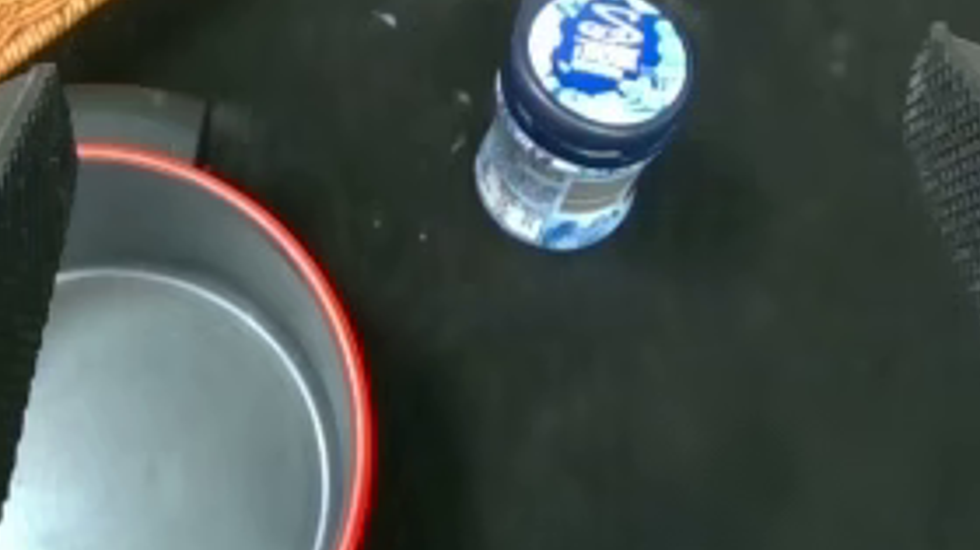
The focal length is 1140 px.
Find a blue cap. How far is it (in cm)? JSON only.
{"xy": [596, 78], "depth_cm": 28.1}
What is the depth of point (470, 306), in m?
0.333
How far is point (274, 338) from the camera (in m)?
0.323
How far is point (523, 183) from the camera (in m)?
0.320
